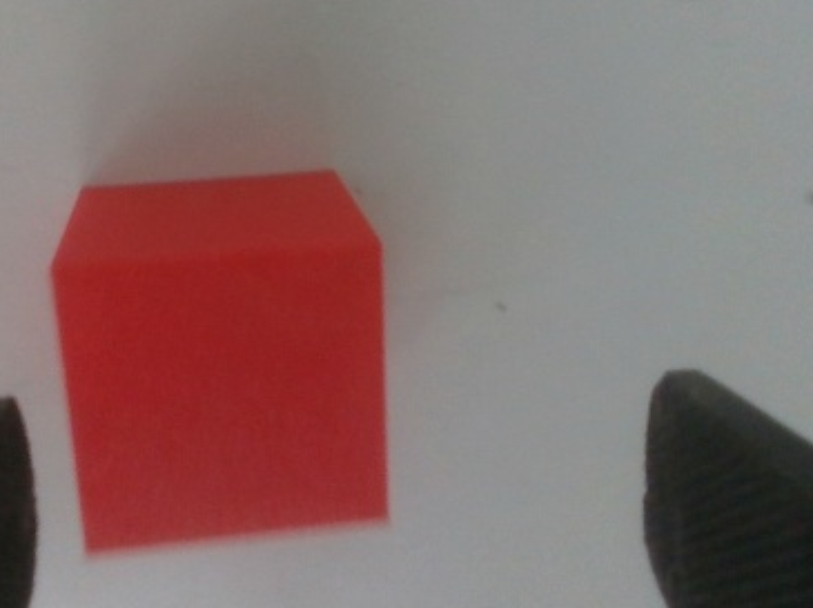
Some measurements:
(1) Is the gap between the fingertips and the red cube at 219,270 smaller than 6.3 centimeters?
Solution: Yes
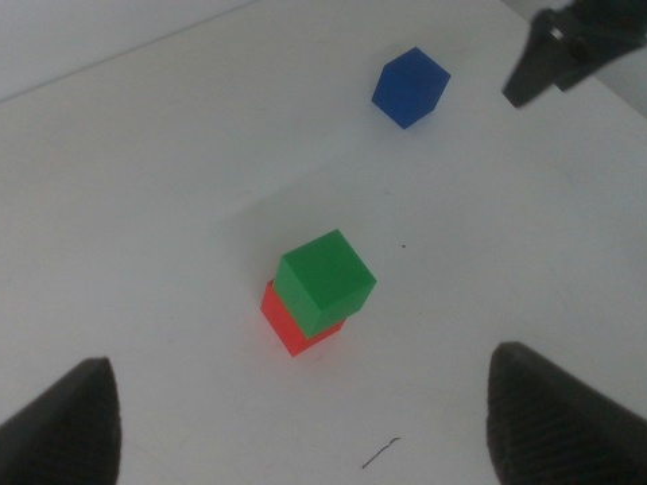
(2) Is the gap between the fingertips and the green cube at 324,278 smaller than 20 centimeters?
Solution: No
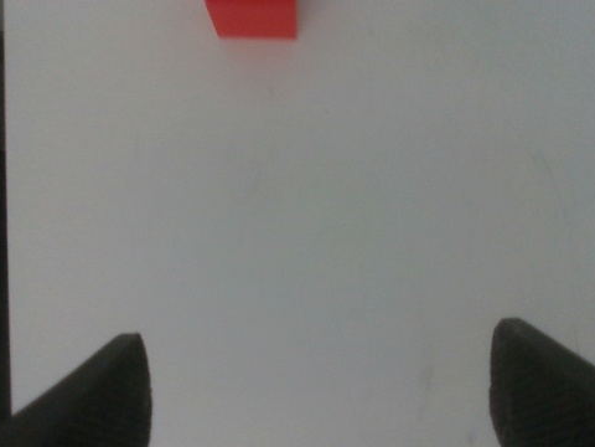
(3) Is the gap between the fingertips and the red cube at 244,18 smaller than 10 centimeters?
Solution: No
